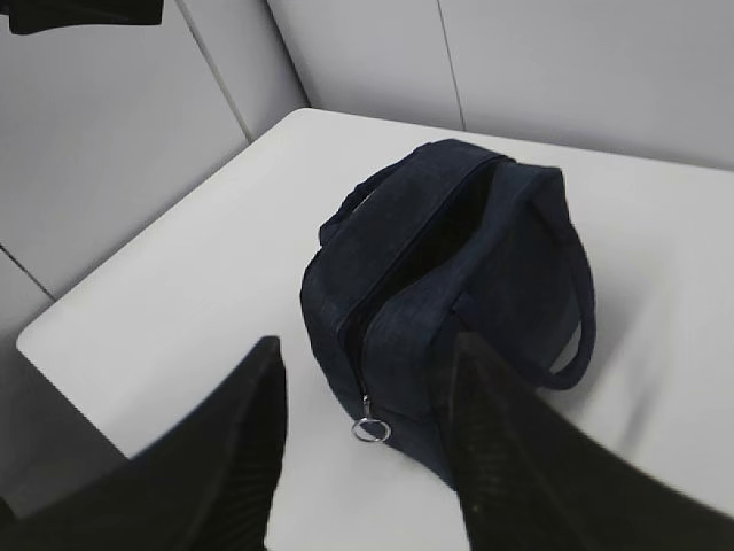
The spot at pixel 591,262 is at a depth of 57cm.
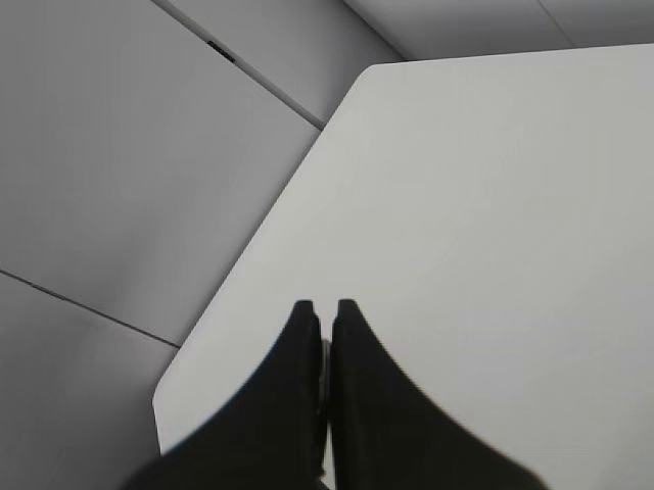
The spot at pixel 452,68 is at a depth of 57cm.
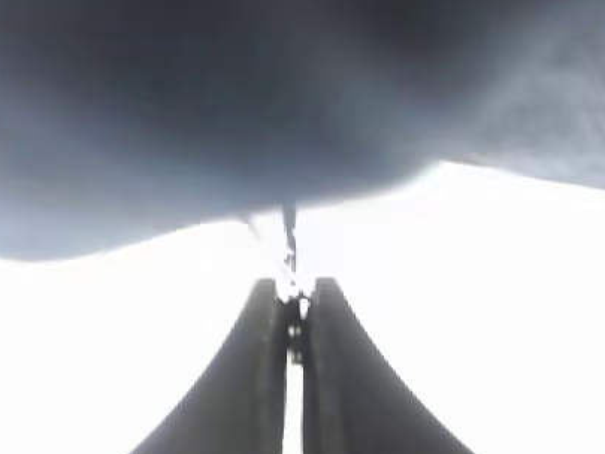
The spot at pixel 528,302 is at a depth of 17cm.
